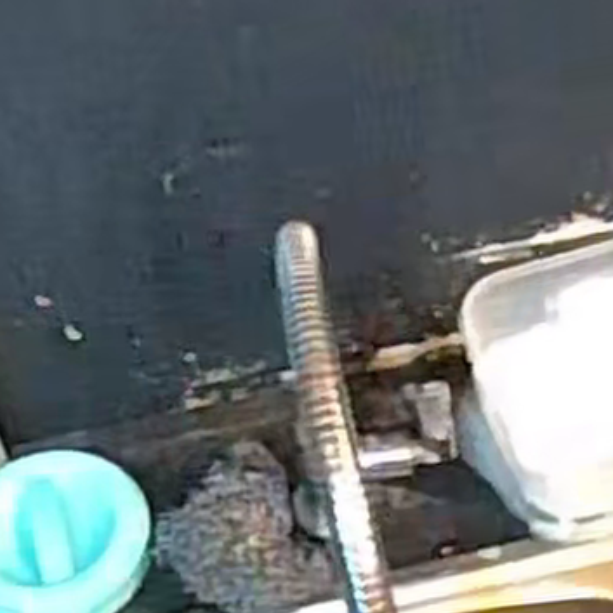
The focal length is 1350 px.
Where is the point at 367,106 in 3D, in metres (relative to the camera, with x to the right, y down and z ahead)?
(0.031, -0.099, 0.678)

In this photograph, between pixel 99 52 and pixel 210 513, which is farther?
pixel 210 513

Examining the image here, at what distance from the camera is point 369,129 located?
27.07 inches

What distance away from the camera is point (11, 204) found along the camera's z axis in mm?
695

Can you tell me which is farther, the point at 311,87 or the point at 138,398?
the point at 138,398

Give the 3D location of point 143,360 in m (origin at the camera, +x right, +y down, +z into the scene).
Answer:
(-0.095, 0.032, 0.794)

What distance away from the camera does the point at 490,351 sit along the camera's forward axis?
76.2cm

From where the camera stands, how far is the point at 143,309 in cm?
76.8

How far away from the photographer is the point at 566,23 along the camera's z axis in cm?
67.8

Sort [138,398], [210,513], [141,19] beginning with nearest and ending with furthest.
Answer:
1. [141,19]
2. [210,513]
3. [138,398]

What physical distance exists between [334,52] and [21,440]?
312 millimetres

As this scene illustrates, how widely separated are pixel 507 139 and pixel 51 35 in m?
0.243

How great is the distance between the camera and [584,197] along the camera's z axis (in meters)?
0.759

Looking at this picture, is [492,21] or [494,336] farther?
[494,336]

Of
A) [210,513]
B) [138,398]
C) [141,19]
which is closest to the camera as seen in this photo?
[141,19]

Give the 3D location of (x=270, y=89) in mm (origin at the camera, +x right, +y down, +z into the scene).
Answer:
(-17, -105, 664)

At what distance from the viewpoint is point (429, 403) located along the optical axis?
0.692 m

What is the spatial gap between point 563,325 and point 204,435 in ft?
0.747

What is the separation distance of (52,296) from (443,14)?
0.860 ft

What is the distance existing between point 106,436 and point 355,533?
0.417 metres

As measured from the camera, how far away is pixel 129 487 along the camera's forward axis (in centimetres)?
74.9

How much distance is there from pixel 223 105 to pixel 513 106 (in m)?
0.152

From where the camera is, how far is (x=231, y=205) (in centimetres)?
71.8
